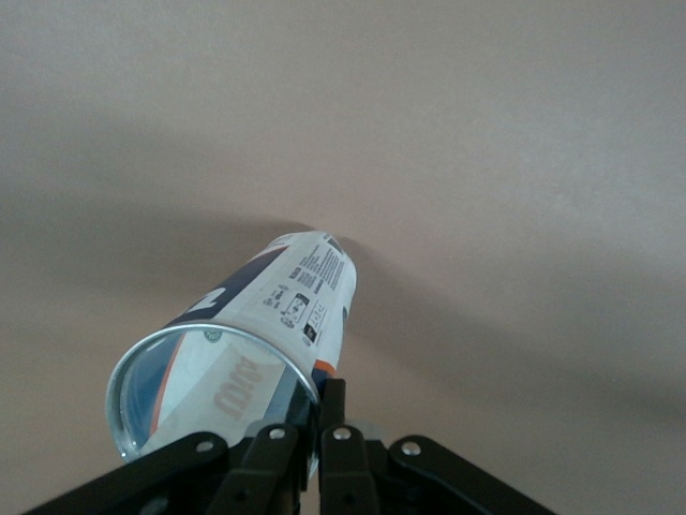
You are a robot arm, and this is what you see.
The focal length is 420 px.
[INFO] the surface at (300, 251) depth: 23.8 cm.
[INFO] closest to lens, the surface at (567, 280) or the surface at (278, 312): The surface at (278, 312).
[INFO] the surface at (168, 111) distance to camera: 32.8 cm.
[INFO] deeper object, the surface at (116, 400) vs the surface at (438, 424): The surface at (438, 424).
